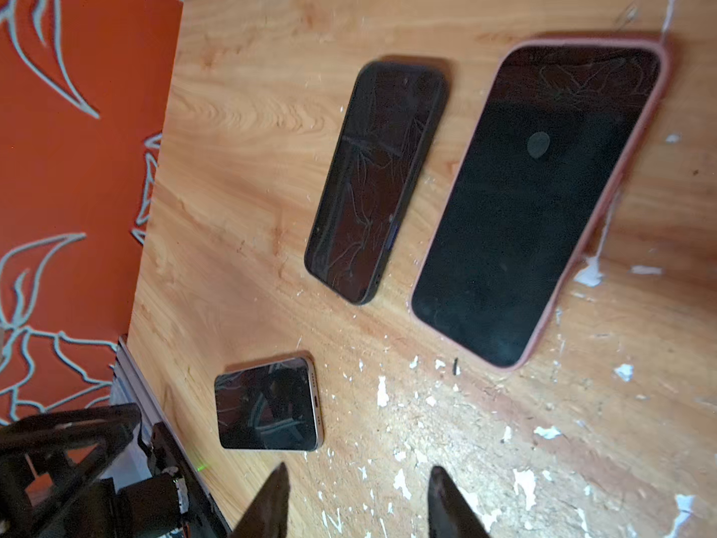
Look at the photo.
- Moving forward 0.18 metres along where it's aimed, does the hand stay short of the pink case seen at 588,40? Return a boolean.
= false
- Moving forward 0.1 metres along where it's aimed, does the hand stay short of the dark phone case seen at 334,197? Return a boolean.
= true
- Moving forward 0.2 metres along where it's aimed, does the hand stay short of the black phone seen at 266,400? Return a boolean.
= false
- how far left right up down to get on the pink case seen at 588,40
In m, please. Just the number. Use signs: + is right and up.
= [+0.107, +0.114]
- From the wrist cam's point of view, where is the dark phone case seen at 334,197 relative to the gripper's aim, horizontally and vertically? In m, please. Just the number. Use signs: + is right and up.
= [-0.015, +0.032]
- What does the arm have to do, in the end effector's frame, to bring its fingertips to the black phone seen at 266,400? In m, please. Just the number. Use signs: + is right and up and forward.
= [-0.080, -0.133, +0.172]
